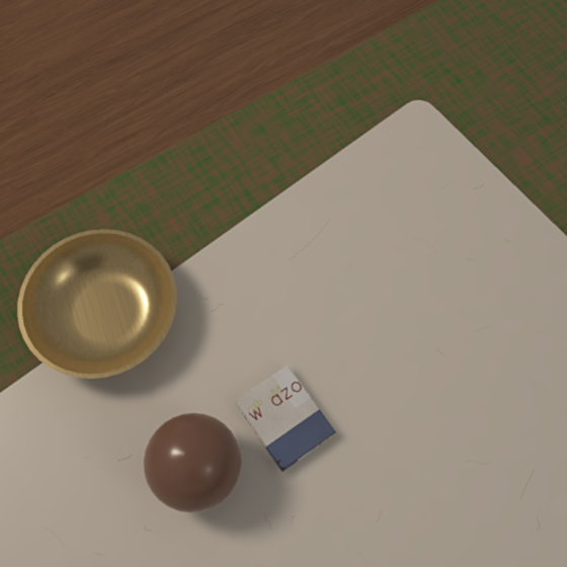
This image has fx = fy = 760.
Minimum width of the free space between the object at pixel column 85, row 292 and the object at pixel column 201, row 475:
0.044 meters
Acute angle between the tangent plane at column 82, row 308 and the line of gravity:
90°
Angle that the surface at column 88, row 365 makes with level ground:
46°
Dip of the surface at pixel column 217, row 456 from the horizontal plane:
35°
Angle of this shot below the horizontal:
69°
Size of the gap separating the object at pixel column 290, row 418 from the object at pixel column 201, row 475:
0.019 meters
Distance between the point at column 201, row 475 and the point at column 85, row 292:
0.169 meters
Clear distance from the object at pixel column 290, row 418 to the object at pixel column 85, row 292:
0.061 meters
